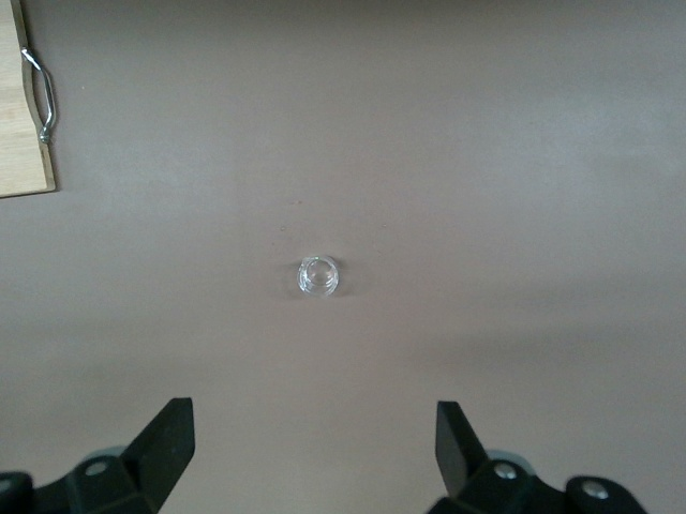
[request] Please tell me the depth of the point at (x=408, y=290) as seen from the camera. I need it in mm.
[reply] Roughly 551 millimetres
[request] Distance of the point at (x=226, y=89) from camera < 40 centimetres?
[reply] No
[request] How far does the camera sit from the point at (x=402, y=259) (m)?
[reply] Roughly 0.546 metres
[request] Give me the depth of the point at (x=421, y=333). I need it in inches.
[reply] Roughly 21.9 inches
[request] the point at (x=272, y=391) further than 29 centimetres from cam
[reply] Yes
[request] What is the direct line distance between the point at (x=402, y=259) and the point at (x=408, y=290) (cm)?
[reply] Roughly 4.2 centimetres
